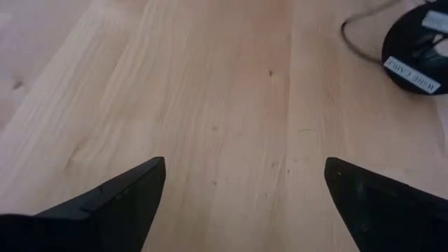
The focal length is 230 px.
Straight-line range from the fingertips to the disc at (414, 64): 16.8cm.
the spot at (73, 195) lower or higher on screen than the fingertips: Lower.
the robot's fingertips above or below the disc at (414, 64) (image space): Below.
